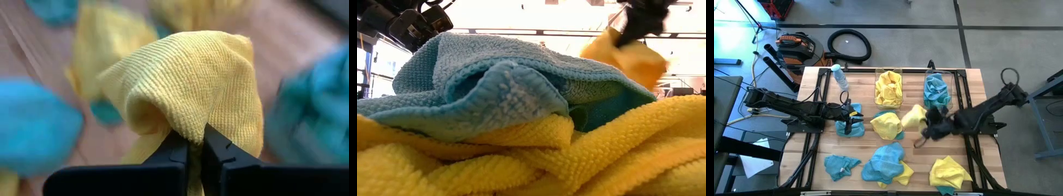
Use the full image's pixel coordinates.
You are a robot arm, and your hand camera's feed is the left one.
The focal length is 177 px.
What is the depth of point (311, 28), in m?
0.35
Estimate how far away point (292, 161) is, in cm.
22.4
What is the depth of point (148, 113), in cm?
9.4
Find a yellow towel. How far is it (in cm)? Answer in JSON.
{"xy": [188, 87], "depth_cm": 8.8}
